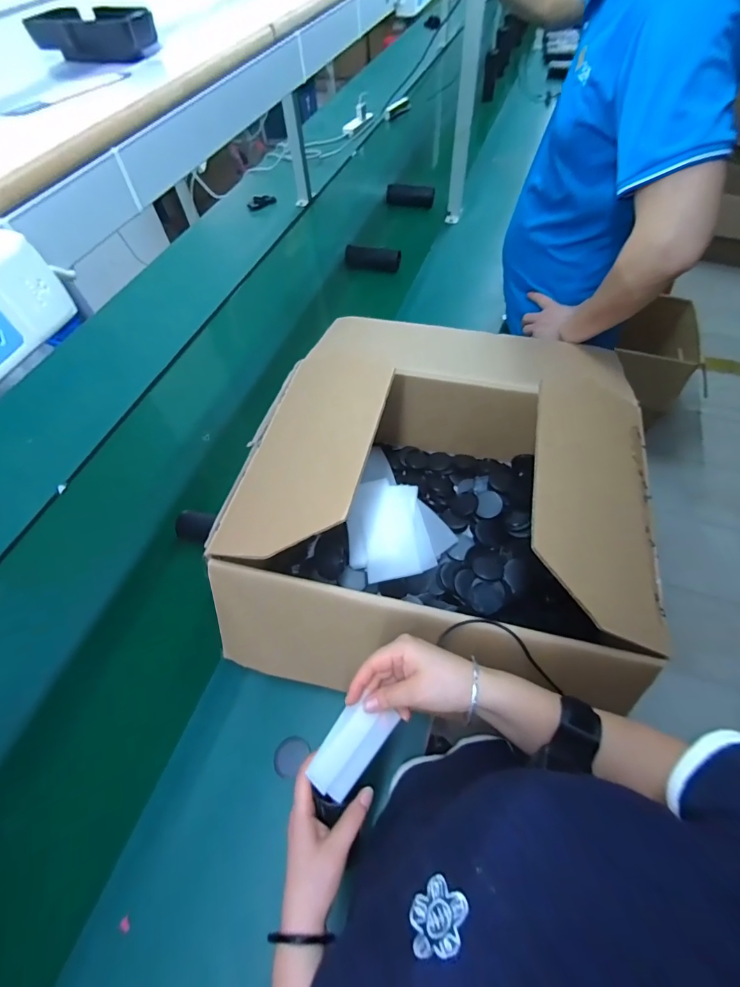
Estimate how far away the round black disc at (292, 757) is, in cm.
59.9
